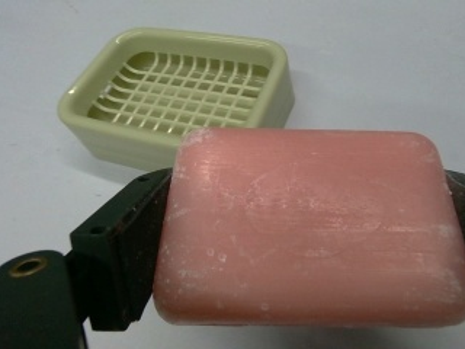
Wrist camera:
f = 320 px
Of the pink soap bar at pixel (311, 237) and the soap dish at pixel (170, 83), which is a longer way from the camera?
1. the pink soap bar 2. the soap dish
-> 2.
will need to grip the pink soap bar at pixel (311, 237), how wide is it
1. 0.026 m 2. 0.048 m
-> 2.
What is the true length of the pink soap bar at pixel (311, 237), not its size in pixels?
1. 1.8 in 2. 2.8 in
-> 2.
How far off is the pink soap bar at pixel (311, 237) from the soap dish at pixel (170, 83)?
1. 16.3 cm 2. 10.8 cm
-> 1.
